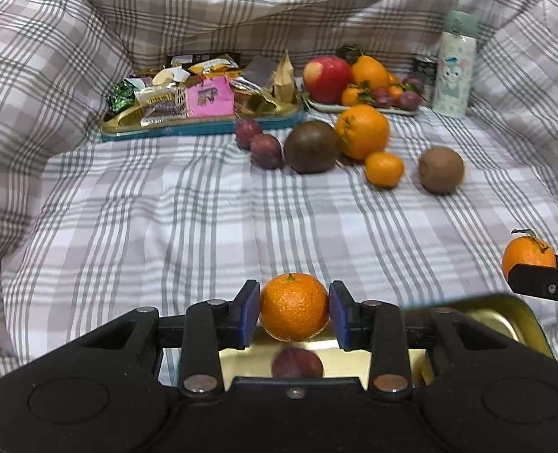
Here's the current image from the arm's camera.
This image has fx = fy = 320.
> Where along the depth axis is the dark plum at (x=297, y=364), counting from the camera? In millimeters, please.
About 214 millimeters
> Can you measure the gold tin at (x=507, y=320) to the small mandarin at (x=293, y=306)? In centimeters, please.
About 24.6 centimeters
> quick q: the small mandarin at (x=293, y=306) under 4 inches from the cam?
No
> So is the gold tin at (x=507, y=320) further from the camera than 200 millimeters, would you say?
Yes
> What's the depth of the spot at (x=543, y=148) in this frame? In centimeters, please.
About 35.7 centimeters
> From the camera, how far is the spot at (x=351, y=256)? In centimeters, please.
About 29.4 centimeters
